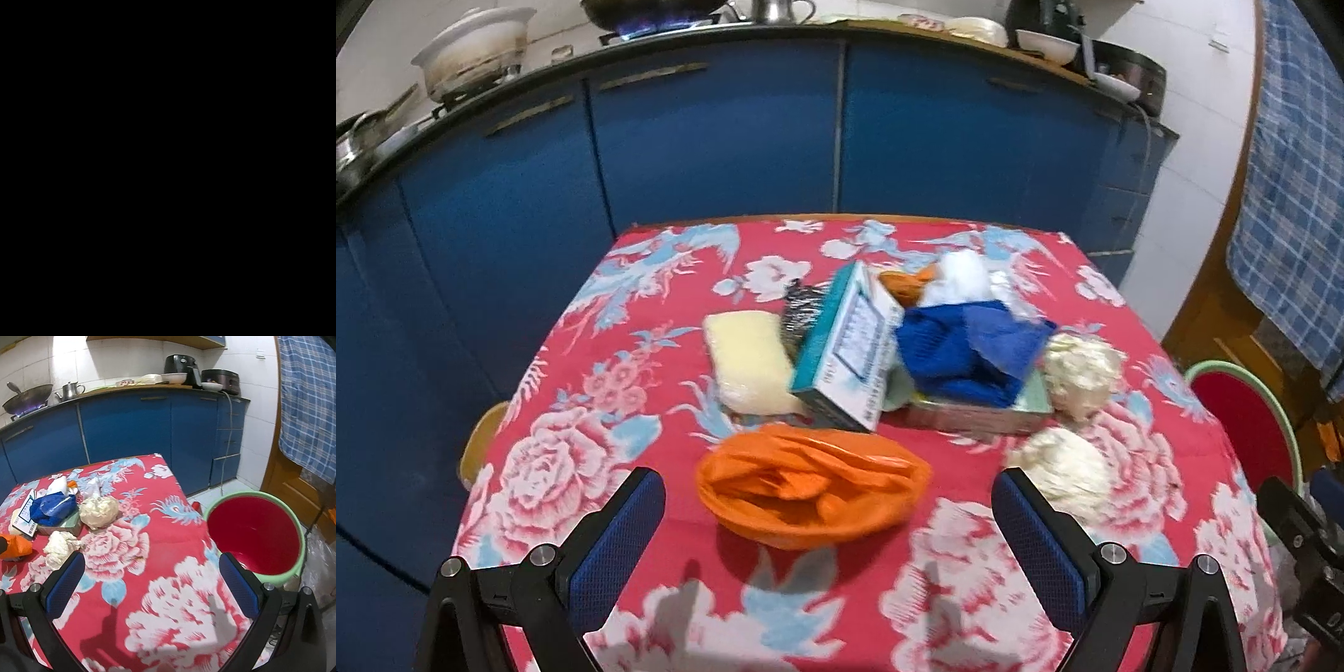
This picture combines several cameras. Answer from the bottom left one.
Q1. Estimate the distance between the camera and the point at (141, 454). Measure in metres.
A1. 0.800 meters

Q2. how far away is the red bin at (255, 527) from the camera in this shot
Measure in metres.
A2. 0.401 meters

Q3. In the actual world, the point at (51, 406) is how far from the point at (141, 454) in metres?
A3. 0.515 meters

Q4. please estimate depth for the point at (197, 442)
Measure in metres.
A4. 0.968 meters

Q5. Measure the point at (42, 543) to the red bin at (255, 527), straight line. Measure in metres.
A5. 0.509 meters

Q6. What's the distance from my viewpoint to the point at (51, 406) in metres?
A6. 0.415 meters

